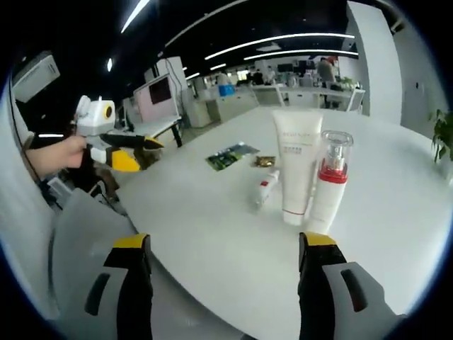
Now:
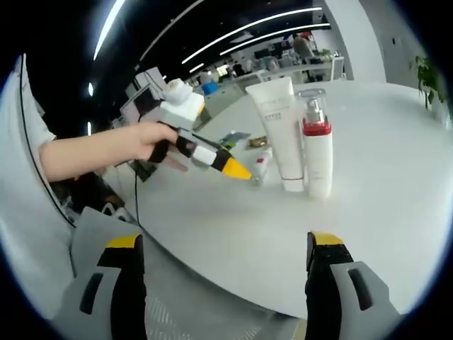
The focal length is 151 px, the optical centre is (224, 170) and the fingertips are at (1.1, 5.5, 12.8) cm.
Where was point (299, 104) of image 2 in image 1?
[323, 145]
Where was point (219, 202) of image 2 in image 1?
[213, 215]
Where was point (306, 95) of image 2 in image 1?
[333, 138]
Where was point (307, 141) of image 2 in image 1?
[320, 184]
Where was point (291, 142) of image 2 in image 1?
[303, 179]
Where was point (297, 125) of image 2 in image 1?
[314, 164]
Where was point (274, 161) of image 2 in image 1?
[279, 190]
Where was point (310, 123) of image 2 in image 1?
[328, 167]
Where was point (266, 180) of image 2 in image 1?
[266, 204]
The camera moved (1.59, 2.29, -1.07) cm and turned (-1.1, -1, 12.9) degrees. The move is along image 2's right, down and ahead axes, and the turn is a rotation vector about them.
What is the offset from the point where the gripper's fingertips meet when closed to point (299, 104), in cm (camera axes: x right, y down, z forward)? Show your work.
Same point in image 1: (323, 145)
Lens distortion: too large to triangulate
Depth ~ 15.0 cm
Right of the camera ~ 9.0 cm
Down from the camera ~ -7.8 cm
Offset = (right, down, depth) - fingertips = (9.0, -7.8, 15.0) - (1.1, 5.5, 12.8) = (7.9, -13.3, 2.2) cm
Between the fingers? no
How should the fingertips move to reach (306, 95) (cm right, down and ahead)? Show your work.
Same point in image 1: (333, 138)
Lens distortion: too large to triangulate
Depth ~ 13.5 cm
Right of the camera ~ 9.3 cm
Down from the camera ~ -8.4 cm
Offset = (right, down, depth) - fingertips = (9.3, -8.4, 13.5) - (1.1, 5.5, 12.8) = (8.2, -13.9, 0.7) cm
Between the fingers? no
